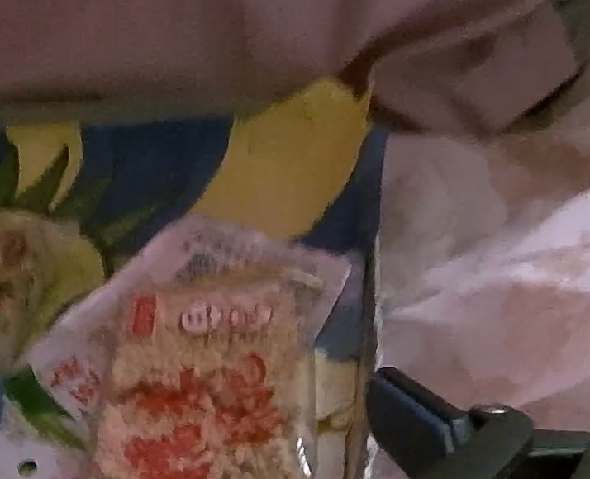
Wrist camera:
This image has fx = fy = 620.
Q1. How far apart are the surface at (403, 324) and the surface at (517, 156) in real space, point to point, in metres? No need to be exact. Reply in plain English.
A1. The real-world distance between the surface at (403, 324) and the surface at (517, 156) is approximately 0.19m.

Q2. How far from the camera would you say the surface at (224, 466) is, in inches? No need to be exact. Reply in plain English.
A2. The estimated depth of the surface at (224, 466) from the camera is 7in.

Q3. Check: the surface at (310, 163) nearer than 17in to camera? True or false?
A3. True

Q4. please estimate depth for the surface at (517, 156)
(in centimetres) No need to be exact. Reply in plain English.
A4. Looking through the camera, the surface at (517, 156) is about 35cm away.

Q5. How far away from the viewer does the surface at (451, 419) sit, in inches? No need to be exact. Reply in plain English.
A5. The surface at (451, 419) lies at roughly 4in from the camera.

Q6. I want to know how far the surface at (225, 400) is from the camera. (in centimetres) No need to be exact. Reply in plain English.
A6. From where the picture was taken, the surface at (225, 400) is about 19cm away.

